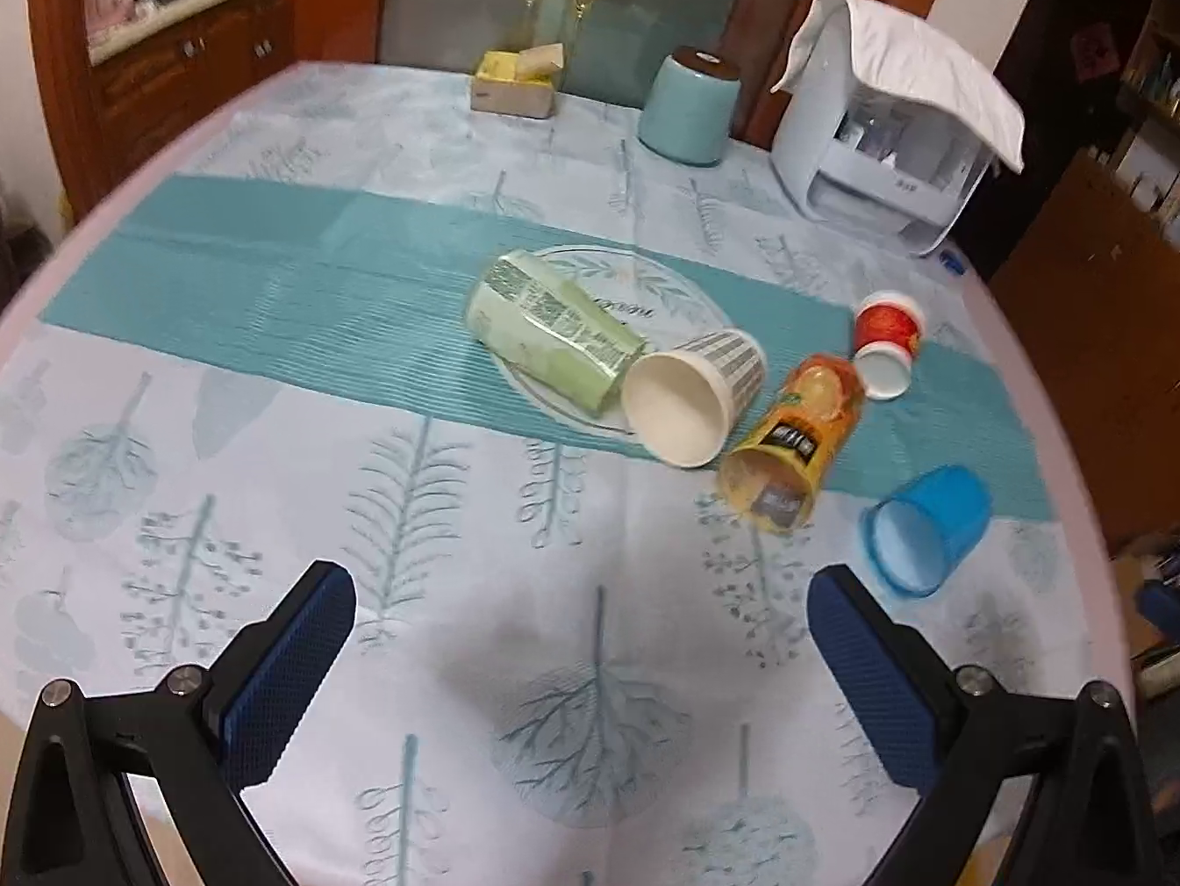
Input: For a person standing opposite the camera and facing it, which side of the red cup @ (886, 320) is the white paper cup @ (686, 395) on from their point of view, right or left?
Output: right
Input: Suppose the frame were flipped horizontally; would the white paper cup @ (686, 395) then be leftward of the red cup @ (886, 320)?
Output: no
